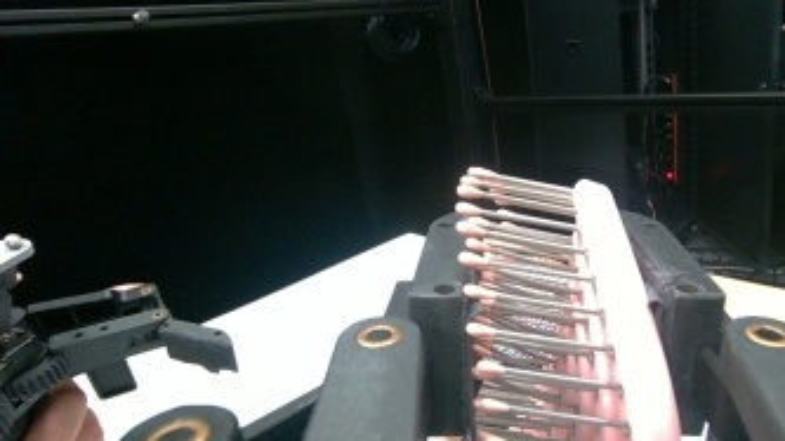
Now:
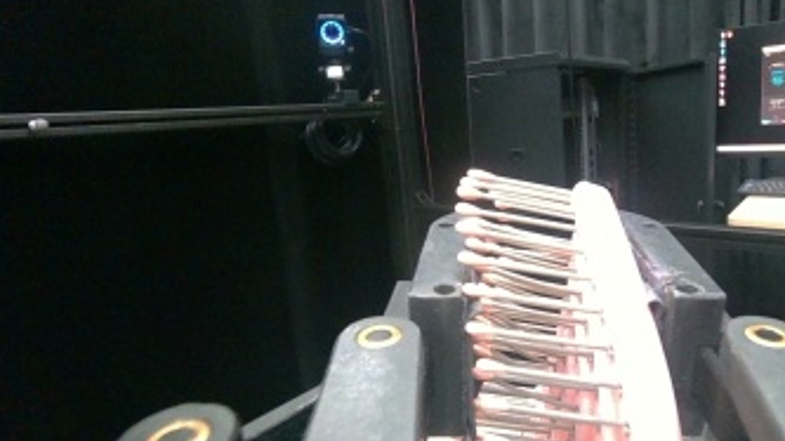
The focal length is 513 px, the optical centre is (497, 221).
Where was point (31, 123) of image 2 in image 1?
[135, 16]
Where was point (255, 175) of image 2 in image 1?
[325, 70]
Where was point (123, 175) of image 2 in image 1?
[211, 68]
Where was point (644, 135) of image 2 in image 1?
[706, 23]
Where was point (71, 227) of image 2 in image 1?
[174, 115]
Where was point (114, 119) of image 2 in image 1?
[199, 11]
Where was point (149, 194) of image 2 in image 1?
[234, 86]
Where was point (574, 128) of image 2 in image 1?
[631, 23]
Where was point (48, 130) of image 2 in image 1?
[148, 23]
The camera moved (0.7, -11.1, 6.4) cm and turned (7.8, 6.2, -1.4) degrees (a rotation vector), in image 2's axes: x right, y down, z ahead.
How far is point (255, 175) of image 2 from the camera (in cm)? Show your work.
Same point in image 1: (325, 70)
Lens distortion: small
With the camera's turn undone = (325, 70) rotated by (-7.8, -6.2, 1.4) degrees = (270, 134)
Parallax in y = 134 - 175 = -41 px
Pixels from centre = 134 - 221 = -87 px
Depth = (focal length · move down - pixels from centre · move ahead) / parallax = (513 · (-11.1) - (-87) · 6.4) / (-41) = (-5694.3 - (-556.8)) / (-41) = -5137.5 / (-41) = 125.3 cm
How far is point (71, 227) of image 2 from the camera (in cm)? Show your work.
Same point in image 1: (174, 115)
Lens distortion: small
With the camera's turn undone = (174, 115) rotated by (-7.8, -6.2, 1.4) degrees = (100, 172)
Parallax in y = 172 - 227 = -55 px
Pixels from centre = 172 - 221 = -49 px
Depth = (focal length · move down - pixels from centre · move ahead) / parallax = (513 · (-11.1) - (-49) · 6.4) / (-55) = (-5694.3 - (-313.6)) / (-55) = -5380.7 / (-55) = 97.8 cm
